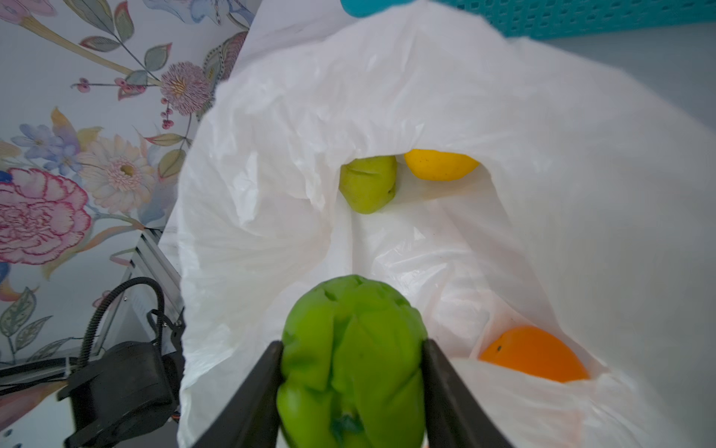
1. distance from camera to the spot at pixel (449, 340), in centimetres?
24.3 centimetres.
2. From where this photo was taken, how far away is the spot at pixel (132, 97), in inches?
16.9 inches.
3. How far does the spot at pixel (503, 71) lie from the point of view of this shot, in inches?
3.1 inches.
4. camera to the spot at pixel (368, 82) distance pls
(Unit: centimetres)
9.4 centimetres.
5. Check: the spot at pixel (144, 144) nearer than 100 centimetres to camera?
Yes.
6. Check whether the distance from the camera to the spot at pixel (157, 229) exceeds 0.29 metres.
Yes.
